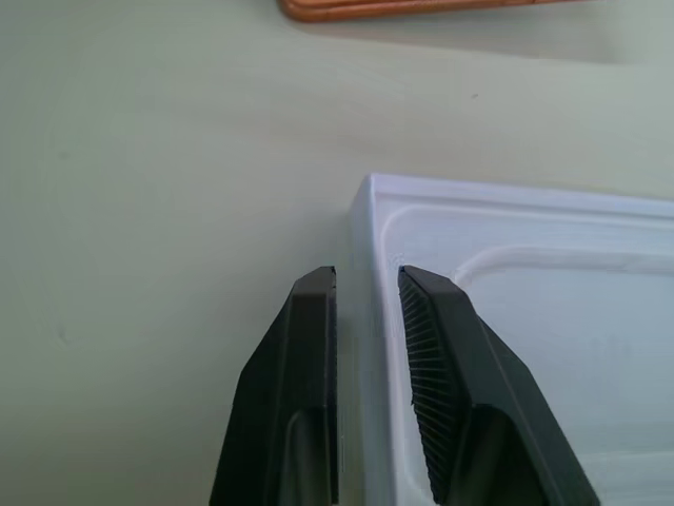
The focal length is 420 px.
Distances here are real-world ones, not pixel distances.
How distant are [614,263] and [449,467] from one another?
0.104 meters

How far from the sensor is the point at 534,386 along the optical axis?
0.062 m

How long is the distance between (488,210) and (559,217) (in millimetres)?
25

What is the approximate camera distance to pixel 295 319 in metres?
0.071

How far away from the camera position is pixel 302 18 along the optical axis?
178 mm

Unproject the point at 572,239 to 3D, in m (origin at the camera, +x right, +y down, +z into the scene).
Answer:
(0.076, -0.004, 0.130)

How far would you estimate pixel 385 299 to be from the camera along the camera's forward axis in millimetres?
101

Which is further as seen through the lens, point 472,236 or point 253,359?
point 472,236

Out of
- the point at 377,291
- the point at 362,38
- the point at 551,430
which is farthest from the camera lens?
the point at 362,38

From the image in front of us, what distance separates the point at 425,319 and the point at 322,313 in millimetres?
19

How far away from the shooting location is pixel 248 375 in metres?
0.066

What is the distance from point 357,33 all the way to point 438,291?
6.01 inches

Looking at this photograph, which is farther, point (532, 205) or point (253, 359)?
point (532, 205)

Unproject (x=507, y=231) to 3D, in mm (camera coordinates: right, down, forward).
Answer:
(54, -7, 127)

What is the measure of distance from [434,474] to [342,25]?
0.597 ft

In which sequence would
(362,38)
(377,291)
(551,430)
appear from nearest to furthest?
(551,430), (377,291), (362,38)

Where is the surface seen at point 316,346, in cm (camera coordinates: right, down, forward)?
(-0.2, 1.5, 6.5)

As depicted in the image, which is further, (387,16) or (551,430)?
(387,16)

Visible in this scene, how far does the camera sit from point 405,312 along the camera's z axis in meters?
0.086

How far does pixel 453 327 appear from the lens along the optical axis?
0.223 feet

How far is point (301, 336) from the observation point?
0.068 m

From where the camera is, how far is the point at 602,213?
13.5cm
